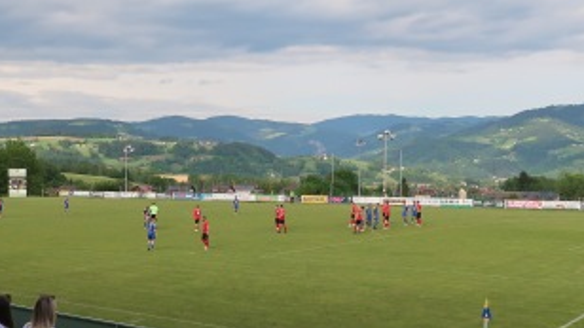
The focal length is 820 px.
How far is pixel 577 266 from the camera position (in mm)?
32222

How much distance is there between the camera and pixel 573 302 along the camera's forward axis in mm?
23549

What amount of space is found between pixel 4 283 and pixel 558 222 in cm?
4369

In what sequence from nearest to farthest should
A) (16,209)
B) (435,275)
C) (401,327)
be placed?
(401,327), (435,275), (16,209)

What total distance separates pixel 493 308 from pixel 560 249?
59.0ft

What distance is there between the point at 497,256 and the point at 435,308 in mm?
13858

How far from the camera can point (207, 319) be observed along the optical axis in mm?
19425

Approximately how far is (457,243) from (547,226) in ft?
52.9

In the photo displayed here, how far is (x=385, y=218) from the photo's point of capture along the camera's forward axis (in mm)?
49336

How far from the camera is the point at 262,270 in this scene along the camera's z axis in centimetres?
2874

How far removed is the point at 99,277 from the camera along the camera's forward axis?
85.8 feet

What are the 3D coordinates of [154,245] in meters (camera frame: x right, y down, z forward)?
(-6.10, 3.62, 36.14)

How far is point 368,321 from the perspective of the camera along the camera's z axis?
770 inches

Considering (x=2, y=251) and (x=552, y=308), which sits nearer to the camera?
(x=552, y=308)

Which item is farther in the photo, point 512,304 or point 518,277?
point 518,277

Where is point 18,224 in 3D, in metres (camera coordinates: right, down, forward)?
(-16.70, 3.69, 49.11)

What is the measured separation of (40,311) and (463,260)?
88.3 feet

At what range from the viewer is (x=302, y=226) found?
50.0 meters

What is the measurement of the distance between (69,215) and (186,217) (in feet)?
29.2

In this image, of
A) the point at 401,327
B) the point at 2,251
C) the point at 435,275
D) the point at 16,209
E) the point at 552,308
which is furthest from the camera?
the point at 16,209

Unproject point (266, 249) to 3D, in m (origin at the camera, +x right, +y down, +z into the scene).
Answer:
(-1.13, 3.74, 36.03)

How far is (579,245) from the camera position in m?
40.8

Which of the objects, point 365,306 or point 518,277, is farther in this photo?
point 518,277
